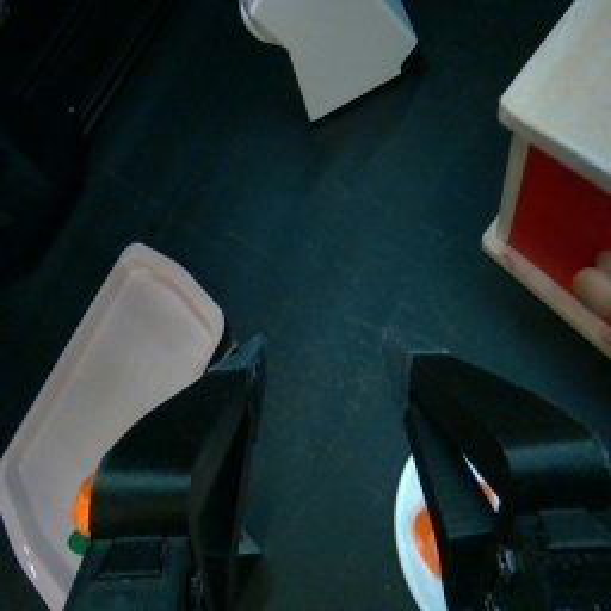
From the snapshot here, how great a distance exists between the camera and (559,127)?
0.542 feet

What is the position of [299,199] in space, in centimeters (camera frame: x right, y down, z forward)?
(-0.5, -7.4, 34.5)

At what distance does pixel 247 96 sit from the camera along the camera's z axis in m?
0.42

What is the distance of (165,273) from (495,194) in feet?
0.98

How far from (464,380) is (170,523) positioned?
0.244ft

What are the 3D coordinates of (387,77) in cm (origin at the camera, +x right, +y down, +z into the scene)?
(7.3, -15.2, 32.9)

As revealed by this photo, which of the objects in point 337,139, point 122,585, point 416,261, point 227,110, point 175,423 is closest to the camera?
point 122,585

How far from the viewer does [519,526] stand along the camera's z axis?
0.07 m

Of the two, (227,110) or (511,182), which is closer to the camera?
(511,182)

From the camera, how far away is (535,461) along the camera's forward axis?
0.07m

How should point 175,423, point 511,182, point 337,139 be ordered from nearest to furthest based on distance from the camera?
point 175,423, point 511,182, point 337,139

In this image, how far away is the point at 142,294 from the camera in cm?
38.2

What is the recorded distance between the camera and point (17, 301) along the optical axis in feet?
1.54

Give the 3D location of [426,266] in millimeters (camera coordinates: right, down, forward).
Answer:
(90, -23, 278)

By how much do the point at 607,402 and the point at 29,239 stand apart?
57.7 centimetres

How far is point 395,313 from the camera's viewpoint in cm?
27.7

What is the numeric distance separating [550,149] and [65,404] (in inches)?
16.79

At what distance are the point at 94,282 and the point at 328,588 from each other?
35.0 cm

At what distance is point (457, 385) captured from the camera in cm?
9.6

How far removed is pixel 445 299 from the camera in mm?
265

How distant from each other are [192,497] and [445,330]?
22.2 cm

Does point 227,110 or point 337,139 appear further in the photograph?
point 227,110

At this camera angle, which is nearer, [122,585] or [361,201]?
[122,585]
